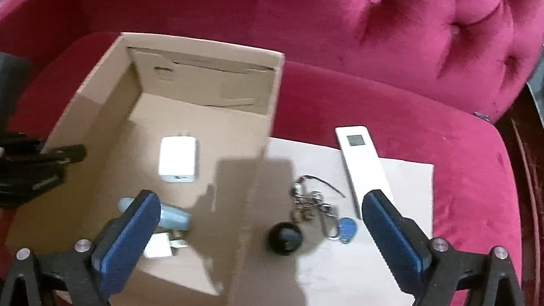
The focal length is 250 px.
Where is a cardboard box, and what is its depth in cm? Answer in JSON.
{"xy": [155, 86], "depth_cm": 35.0}
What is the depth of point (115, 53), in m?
0.270
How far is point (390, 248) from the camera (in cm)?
7.7
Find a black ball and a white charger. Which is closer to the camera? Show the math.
Black ball: at (284, 237), depth: about 23.2 cm
White charger: at (178, 150), depth: about 28.8 cm
Comparison: 23.2 < 28.8
Closer to the camera: black ball
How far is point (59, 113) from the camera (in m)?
0.329
